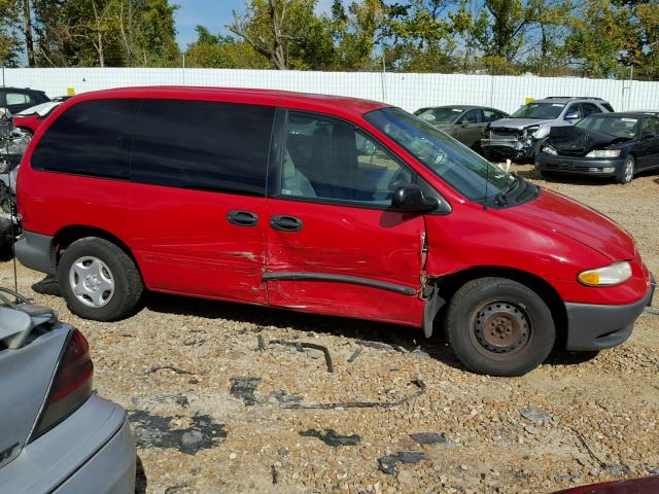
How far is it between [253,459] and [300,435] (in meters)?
0.34

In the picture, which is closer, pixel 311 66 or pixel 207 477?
pixel 207 477

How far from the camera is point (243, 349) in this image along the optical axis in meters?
4.83

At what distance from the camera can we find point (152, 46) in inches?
1751

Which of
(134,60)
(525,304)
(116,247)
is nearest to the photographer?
(525,304)

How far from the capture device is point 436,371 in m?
4.50

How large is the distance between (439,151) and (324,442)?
7.54 feet

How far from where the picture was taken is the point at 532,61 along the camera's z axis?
35250mm

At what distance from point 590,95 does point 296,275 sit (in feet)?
74.4

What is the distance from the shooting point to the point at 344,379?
4.38 m

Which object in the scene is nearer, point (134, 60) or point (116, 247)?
point (116, 247)

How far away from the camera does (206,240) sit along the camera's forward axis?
4715 millimetres

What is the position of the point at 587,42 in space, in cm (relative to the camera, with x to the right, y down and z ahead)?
(1318, -1044, 3359)

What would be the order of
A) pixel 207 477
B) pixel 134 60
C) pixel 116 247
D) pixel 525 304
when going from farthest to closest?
1. pixel 134 60
2. pixel 116 247
3. pixel 525 304
4. pixel 207 477

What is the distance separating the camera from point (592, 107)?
18.1 m

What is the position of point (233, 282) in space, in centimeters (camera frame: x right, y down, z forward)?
(-70, 26, 477)

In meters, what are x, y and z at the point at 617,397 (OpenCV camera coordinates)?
(1.82, 0.95, 4.15)

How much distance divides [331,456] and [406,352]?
144 centimetres

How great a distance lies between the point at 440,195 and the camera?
429cm

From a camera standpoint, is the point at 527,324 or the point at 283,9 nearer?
the point at 527,324

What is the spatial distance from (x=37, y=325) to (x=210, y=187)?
246 centimetres

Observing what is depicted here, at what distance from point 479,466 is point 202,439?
1.50 metres

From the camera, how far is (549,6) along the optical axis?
113ft
